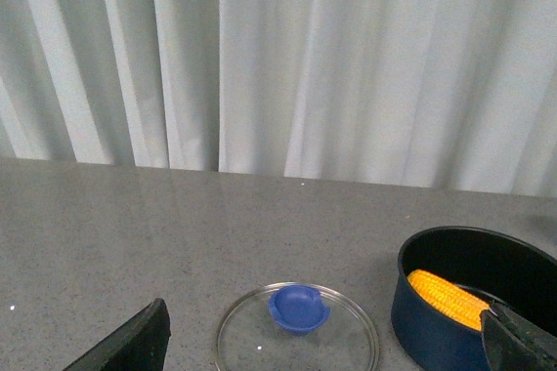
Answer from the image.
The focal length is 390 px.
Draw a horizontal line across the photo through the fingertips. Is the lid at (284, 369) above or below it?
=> below
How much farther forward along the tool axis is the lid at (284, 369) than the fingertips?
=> 18 centimeters
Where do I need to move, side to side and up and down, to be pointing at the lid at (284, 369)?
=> left by 1 centimeter / down by 23 centimeters
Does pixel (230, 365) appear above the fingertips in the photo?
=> no
